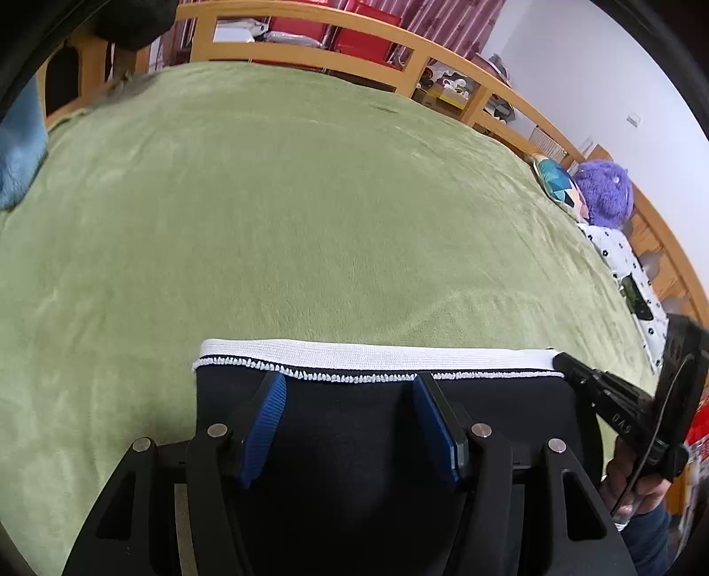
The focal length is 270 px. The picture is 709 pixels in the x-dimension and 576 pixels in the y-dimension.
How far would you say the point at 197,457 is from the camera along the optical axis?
0.06 meters

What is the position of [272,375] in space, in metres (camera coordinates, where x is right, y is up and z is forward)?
(-0.033, -0.029, 0.112)

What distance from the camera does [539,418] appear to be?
156 mm

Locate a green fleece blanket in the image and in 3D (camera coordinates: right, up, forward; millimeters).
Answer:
(287, 221), at (-57, 78, 235)

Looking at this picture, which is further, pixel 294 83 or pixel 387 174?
pixel 294 83

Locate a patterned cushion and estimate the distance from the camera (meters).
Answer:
[558,186], 0.732 meters

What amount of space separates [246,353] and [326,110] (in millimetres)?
516

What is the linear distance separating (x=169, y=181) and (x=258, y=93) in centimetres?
36.8

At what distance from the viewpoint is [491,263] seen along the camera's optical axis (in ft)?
1.02

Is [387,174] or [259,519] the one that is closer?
[259,519]

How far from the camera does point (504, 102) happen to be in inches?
53.36

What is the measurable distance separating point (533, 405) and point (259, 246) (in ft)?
0.82

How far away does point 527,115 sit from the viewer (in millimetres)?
698

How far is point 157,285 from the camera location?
0.531ft

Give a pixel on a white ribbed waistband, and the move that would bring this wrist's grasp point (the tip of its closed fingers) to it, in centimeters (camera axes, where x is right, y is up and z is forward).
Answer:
(372, 356), offset (1.2, 0.7, 2.1)

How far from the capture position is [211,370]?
0.12 metres

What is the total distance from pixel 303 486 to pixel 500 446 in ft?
0.27

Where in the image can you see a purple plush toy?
(604, 192)

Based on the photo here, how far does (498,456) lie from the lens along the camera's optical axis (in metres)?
0.06

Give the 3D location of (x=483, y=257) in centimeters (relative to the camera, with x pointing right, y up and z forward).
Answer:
(16.9, 6.4, 31.1)

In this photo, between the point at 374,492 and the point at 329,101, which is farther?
the point at 329,101
